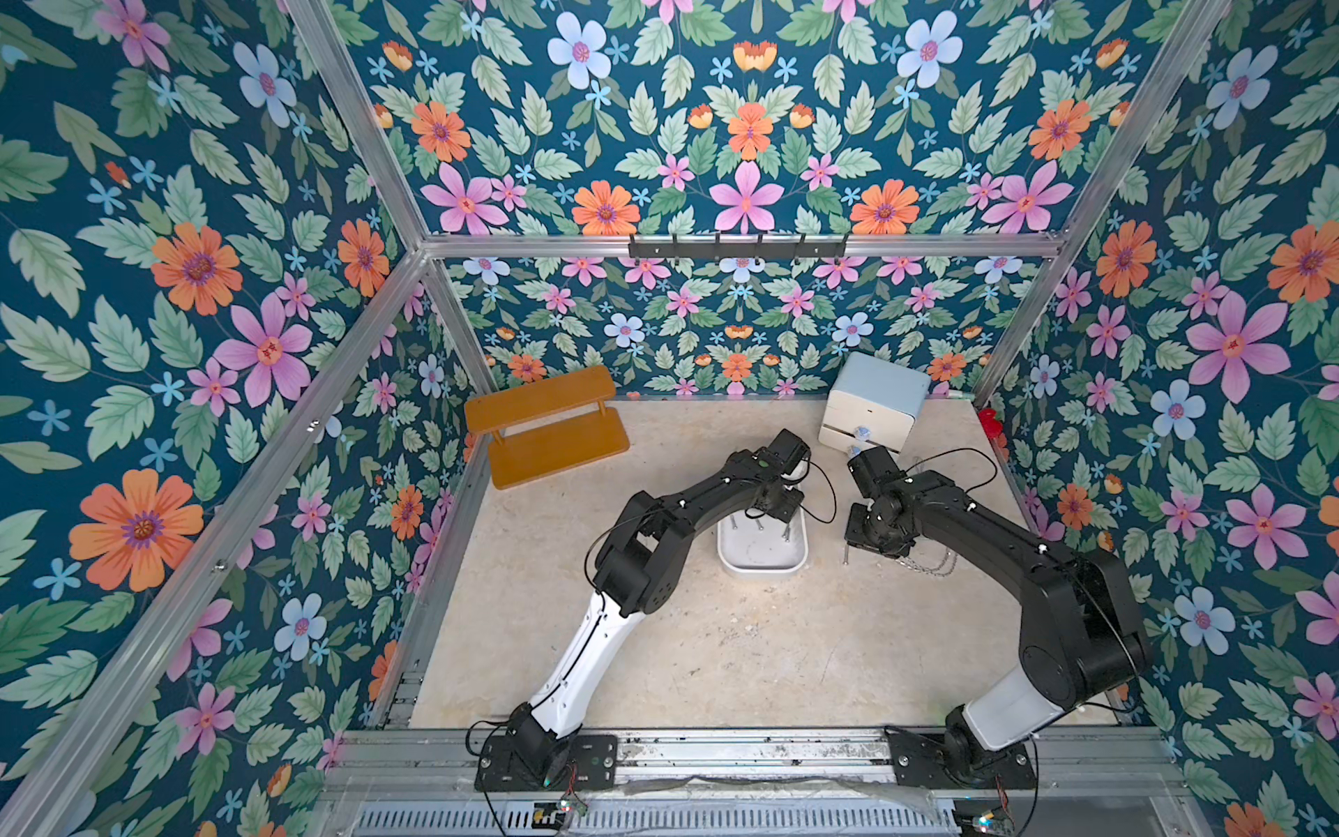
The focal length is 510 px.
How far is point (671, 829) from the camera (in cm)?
70.6
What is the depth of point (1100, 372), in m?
0.889
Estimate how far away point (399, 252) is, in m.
0.920
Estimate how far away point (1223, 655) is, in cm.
68.6
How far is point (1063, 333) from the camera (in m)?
0.984
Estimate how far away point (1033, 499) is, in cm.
107.8
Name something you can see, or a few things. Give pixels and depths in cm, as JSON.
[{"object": "aluminium front rail", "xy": [1113, 781], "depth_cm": 73.9}]
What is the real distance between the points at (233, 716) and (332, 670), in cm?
15.8
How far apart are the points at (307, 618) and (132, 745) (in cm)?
22.9
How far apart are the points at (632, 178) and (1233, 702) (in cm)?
115.2
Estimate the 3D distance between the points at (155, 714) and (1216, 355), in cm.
132.5
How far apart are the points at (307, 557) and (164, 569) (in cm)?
19.7
